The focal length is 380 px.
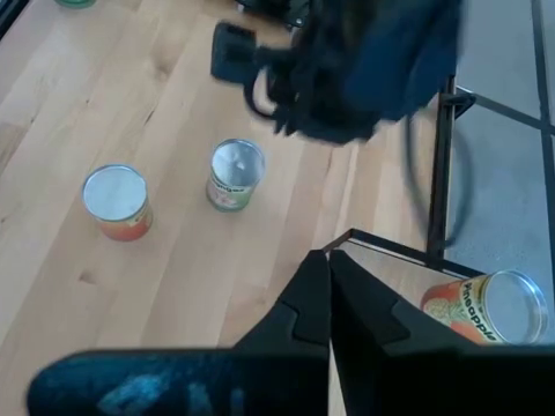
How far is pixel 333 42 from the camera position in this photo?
0.273 metres

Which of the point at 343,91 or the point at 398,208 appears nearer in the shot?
the point at 343,91

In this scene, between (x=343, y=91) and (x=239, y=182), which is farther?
(x=239, y=182)

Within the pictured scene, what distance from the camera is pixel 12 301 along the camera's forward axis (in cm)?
44.9

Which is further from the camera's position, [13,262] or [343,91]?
[13,262]

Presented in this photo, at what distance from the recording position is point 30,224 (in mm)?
480

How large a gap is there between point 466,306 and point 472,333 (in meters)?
0.026

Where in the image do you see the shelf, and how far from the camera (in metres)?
[382,265], 0.418 metres

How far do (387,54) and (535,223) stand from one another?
1982 mm

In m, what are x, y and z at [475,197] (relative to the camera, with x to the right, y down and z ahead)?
(0.939, -0.053, 1.739)

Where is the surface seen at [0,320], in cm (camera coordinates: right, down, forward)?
(-31.9, 13.0, 43.9)

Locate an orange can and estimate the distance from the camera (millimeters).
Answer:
(488, 309), 325 millimeters

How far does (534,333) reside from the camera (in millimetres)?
326

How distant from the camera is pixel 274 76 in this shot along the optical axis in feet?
1.050

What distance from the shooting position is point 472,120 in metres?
1.894

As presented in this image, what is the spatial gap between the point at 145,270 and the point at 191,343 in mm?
111

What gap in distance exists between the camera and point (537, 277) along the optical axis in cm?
167.2

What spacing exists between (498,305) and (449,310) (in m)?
0.050

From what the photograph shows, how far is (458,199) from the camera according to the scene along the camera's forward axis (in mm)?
1708
